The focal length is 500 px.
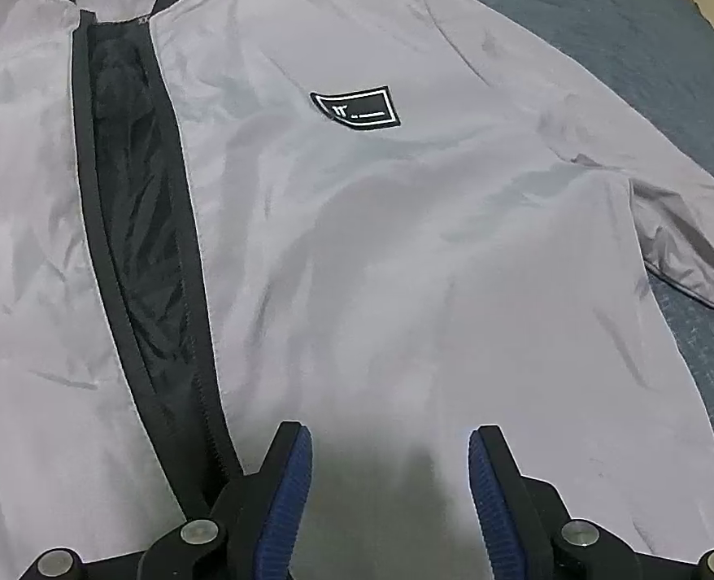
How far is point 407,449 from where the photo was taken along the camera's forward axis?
184 millimetres

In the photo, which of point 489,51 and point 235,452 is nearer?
point 235,452

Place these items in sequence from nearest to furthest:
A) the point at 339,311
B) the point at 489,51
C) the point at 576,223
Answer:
1. the point at 339,311
2. the point at 576,223
3. the point at 489,51

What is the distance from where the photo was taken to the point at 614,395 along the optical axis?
221 millimetres

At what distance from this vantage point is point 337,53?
0.269m

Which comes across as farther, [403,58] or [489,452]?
[403,58]

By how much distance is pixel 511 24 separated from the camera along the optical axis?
12.83 inches

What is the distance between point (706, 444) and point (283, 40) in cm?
33.7

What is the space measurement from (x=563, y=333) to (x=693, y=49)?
2.125ft

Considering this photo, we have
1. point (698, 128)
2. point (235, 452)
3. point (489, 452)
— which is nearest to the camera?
point (489, 452)

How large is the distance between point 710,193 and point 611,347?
21.9 cm

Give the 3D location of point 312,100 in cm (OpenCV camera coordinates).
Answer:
(-2.4, -9.8, 24.5)

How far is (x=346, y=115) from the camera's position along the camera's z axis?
0.246m

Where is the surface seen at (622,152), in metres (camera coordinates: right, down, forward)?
(0.182, -0.096, 0.302)

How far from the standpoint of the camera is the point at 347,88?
0.843ft

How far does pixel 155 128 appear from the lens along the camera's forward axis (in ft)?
0.701

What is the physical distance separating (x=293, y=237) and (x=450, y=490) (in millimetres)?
120

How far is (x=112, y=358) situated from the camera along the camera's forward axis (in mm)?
161

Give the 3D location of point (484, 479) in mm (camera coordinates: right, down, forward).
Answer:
(27, 41, 100)

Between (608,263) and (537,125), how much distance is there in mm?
98

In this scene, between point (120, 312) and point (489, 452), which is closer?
point (489, 452)

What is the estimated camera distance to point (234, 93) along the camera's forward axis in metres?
0.233

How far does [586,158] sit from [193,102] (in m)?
0.232
